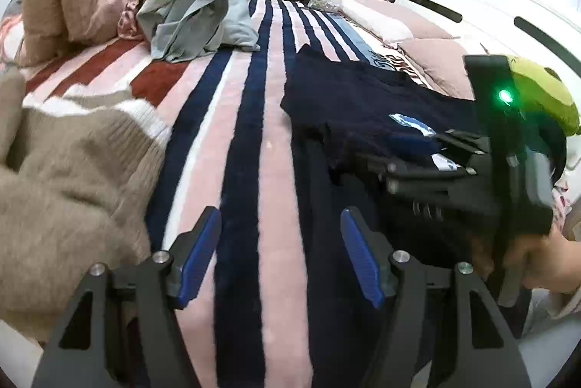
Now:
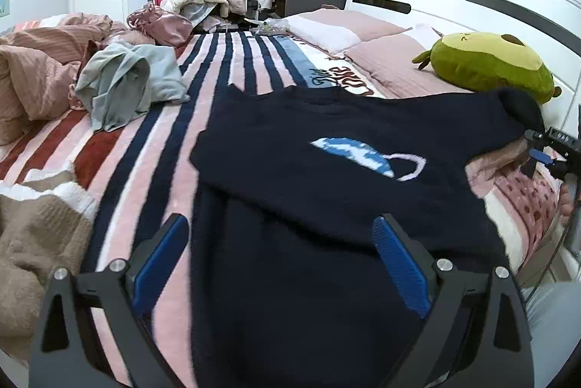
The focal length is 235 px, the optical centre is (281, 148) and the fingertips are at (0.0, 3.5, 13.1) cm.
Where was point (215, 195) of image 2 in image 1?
[320, 142]
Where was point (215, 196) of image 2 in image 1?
[321, 143]
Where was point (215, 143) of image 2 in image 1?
[304, 94]
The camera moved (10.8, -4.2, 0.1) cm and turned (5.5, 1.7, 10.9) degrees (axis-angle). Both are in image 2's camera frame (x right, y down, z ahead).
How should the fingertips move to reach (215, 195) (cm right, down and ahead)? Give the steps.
Same point in image 1: (320, 142)
Lens distortion: small
Corrected for the turn = (320, 142) rotated by (-5.5, -1.7, -10.9) degrees = (313, 158)
Parallax in x = 313 − 215 = 98 px
Pixels from centre = 313 − 281 = 32 px
Depth = (focal length × move right − pixels from centre × move ahead) / parallax = (235 × 10.8 − 32 × 0.1) / 98 = (2538 − 3.2) / 98 = 2534.8 / 98 = 25.9 cm
Right of the camera ≈ -7.6 cm
Down from the camera ≈ 5.4 cm
From the fingertips = (right, down, depth) − fingertips = (-7.6, 5.4, 25.9) − (0.0, 3.5, 13.1) = (-7.6, 1.9, 12.8) cm
If I closed now, would that point be between the fingertips? no
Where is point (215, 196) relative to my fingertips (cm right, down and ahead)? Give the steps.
Same point in image 1: (321, 143)
Lens distortion: small
Corrected for the turn = (321, 143) rotated by (-5.5, -1.7, -10.9) degrees = (314, 159)
Parallax in x = 314 − 215 = 99 px
Pixels from centre = 314 − 281 = 33 px
Depth = (focal length × move right − pixels from centre × move ahead) / parallax = (235 × 10.8 − 33 × 0.1) / 99 = (2538 − 3.3) / 99 = 2534.7 / 99 = 25.6 cm
Right of the camera ≈ -7.5 cm
Down from the camera ≈ 5.4 cm
From the fingertips = (right, down, depth) − fingertips = (-7.5, 5.4, 25.6) − (0.0, 3.5, 13.1) = (-7.5, 1.9, 12.5) cm
If I closed now, would that point be between the fingertips? no
